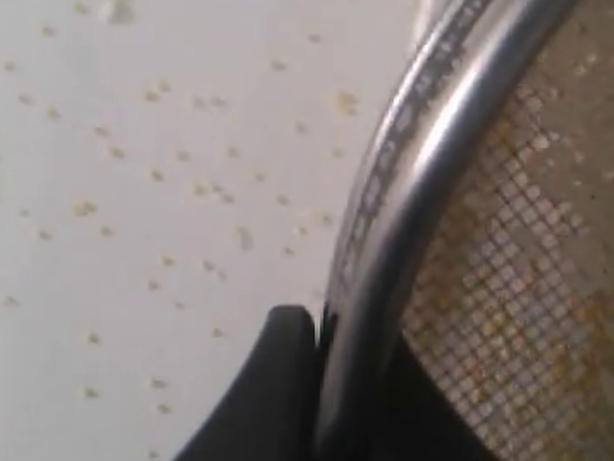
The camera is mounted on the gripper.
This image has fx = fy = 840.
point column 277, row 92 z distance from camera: 159 millimetres
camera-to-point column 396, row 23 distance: 157 millimetres
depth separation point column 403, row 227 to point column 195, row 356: 91 millimetres
